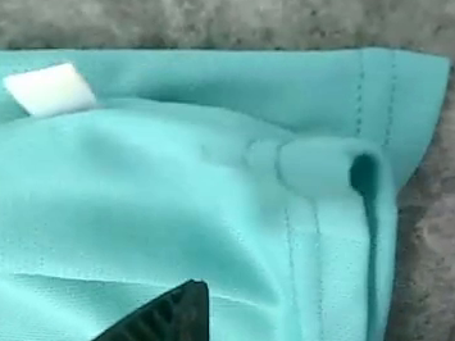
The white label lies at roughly 13 centimetres from the camera.
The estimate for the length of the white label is 2 centimetres.
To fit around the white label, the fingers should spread 1 centimetre.
